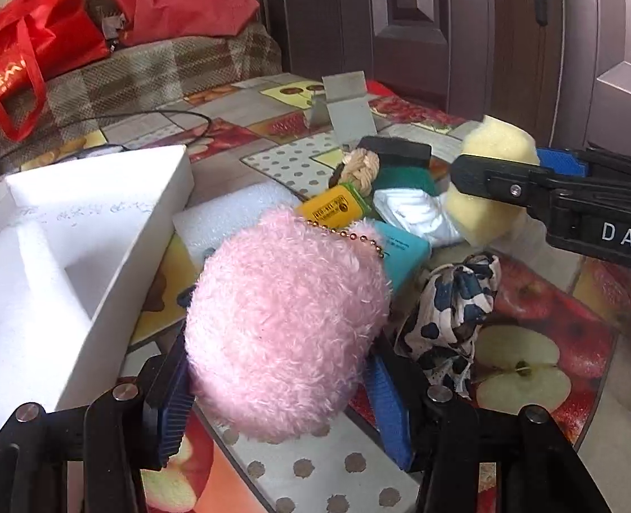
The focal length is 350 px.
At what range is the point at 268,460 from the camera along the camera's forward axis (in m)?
0.128

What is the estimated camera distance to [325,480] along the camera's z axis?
12.1 cm

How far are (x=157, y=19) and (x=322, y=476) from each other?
770mm

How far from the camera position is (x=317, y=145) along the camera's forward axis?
380 mm

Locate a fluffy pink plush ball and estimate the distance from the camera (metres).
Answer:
(285,321), 0.086 metres

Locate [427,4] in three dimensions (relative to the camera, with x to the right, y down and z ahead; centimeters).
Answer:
(25.6, -52.8, 56.9)

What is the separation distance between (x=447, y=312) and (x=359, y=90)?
31.5 cm

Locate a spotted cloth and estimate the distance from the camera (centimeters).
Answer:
[454,315], 12.7 centimeters

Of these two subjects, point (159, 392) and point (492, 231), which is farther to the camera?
point (492, 231)

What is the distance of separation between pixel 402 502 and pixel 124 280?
17.0cm

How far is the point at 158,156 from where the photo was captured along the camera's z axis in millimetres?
282

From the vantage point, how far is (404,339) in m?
0.149

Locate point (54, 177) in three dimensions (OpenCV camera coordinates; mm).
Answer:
(-273, -83, 283)

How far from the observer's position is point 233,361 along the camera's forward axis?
0.083 meters

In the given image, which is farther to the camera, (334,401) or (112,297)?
(112,297)

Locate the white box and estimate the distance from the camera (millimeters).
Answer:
(150,219), 197 millimeters

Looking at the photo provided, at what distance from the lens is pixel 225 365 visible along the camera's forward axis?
0.083 meters

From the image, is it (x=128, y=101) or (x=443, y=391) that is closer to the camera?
(x=443, y=391)

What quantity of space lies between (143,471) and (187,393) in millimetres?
75

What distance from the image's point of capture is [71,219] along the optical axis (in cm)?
26.6
